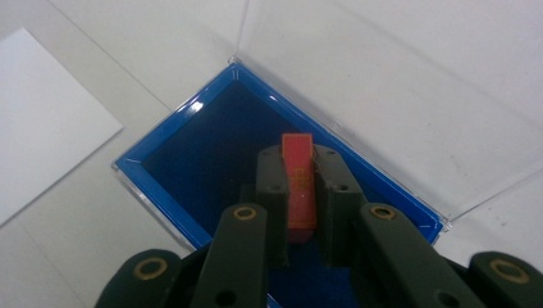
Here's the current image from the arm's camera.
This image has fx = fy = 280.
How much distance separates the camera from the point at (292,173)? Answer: About 9.5 centimeters.
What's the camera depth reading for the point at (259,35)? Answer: About 18.5 centimeters.
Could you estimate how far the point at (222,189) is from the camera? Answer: About 12.9 centimeters.
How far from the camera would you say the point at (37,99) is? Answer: About 16.1 centimeters.
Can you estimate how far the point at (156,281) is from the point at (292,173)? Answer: About 5.4 centimeters.
